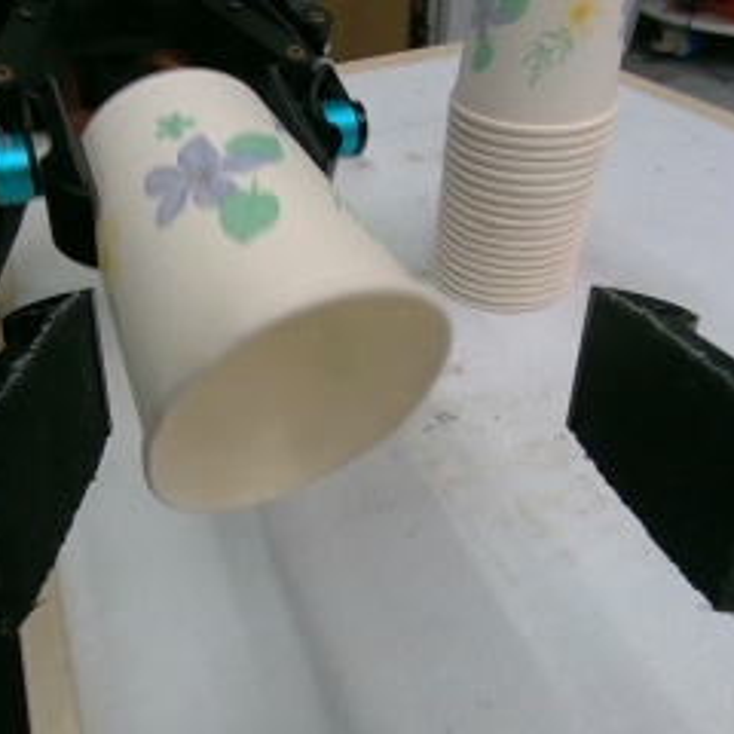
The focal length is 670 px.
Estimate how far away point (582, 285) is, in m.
0.345
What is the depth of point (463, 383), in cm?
29.4
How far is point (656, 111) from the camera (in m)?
0.508
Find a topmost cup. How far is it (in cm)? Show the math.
Pixel: (545, 44)
Edge pixels: (463, 62), (619, 62)
Size in pixels = 619 - 463 = 156 px
Physical size ≈ 6.1 cm
Depth = focal length · physical size / size in pixels = 670 · 6.1 / 156 = 26.2 cm
